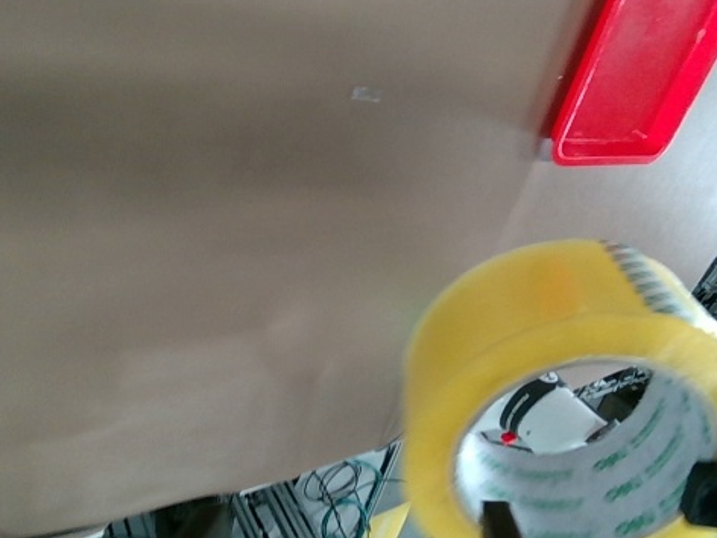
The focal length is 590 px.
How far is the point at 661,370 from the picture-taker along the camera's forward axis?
22.4 centimetres

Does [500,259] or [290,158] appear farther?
[290,158]

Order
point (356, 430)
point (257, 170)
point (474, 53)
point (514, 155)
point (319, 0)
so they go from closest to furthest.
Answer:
point (319, 0)
point (257, 170)
point (474, 53)
point (514, 155)
point (356, 430)

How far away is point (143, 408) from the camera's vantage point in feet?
2.30

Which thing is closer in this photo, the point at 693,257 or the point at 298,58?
the point at 298,58

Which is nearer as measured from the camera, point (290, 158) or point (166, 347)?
point (290, 158)

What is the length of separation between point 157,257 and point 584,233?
705mm

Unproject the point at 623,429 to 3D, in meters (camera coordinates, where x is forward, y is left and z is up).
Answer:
(0.325, -0.153, -0.092)

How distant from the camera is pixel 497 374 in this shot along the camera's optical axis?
0.23 meters

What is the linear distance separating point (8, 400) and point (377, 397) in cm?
52.7

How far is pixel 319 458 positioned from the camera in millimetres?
975

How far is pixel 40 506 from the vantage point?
0.71m

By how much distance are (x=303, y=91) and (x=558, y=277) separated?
38.9cm

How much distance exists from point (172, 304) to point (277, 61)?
272 mm

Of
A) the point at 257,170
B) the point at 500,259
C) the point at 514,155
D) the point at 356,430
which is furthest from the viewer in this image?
the point at 356,430

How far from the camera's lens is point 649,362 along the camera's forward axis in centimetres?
22.1

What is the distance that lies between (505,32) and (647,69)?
305 mm

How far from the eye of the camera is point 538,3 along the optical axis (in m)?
0.65

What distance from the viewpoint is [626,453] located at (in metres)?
0.31

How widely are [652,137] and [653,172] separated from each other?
0.298 ft

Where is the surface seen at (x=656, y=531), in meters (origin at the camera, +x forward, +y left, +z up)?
(0.273, -0.147, -0.129)

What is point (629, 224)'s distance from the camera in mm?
1056

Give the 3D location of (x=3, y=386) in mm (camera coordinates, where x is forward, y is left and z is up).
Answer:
(588, 347, -116)
